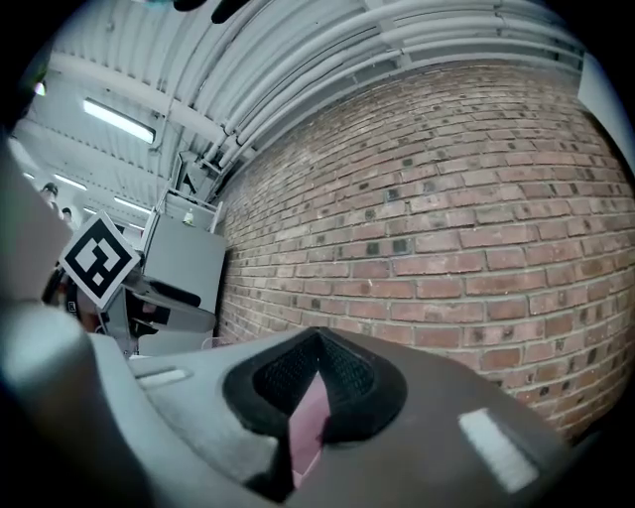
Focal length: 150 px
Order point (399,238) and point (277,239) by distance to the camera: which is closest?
point (399,238)

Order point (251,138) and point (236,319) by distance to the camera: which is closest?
point (236,319)

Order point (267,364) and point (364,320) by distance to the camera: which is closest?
point (267,364)

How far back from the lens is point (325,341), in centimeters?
9.3cm

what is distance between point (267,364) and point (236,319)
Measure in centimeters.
94.5cm

